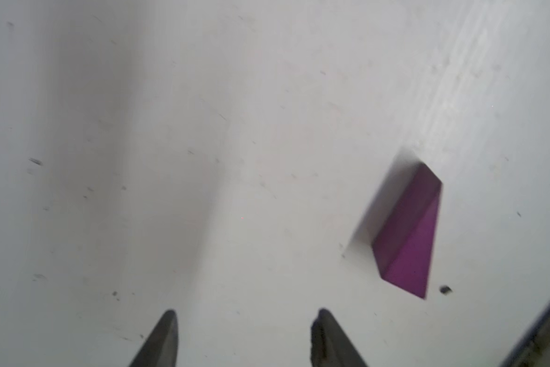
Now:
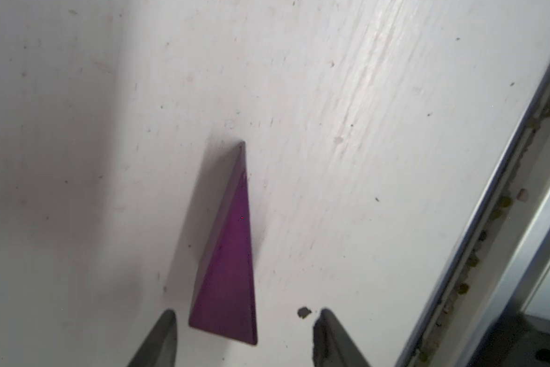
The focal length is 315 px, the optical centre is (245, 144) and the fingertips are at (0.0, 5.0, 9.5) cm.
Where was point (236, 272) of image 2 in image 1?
[420, 249]
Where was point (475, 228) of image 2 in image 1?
out of view
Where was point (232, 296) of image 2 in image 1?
[413, 264]
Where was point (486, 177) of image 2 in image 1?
out of view
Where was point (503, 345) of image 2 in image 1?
out of view
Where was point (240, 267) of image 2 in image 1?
[423, 246]
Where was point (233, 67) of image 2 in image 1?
[423, 112]
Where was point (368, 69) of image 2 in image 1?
[525, 121]
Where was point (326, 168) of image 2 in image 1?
[481, 186]
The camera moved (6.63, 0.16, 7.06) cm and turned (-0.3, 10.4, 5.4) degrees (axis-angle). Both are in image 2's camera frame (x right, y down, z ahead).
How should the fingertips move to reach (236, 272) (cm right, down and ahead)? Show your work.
Same point in image 1: (420, 249)
Lens distortion: small
Corrected for the turn = (420, 249) rotated by (0.3, -10.4, -5.4) degrees = (359, 226)
Parallax in x = 359 - 236 = 123 px
Pixels from centre = 359 - 245 = 114 px
Depth = (focal length * move right - pixels from centre * move ahead) / parallax = (315 * 6.63 - 114 * 7.06) / 123 = (2088.45 - 804.84) / 123 = 1283.61 / 123 = 10.4 cm
Right of the camera ~ -0.3 cm
Down from the camera ~ 4.0 cm
Offset = (right, down, depth) - fingertips = (-0.3, 4.0, 10.4) - (0.0, 5.0, 9.5) = (-0.3, -1.0, 0.9) cm
Between the fingers? maybe
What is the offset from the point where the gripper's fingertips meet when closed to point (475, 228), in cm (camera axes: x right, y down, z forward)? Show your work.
Same point in image 1: out of view, so can't triangulate
Estimated depth ~ 14.4 cm
Right of the camera ~ 10.5 cm
Down from the camera ~ 3.6 cm
Offset = (right, down, depth) - fingertips = (10.5, 3.6, 14.4) - (0.0, 5.0, 9.5) = (10.5, -1.4, 4.9) cm
Between the fingers? no
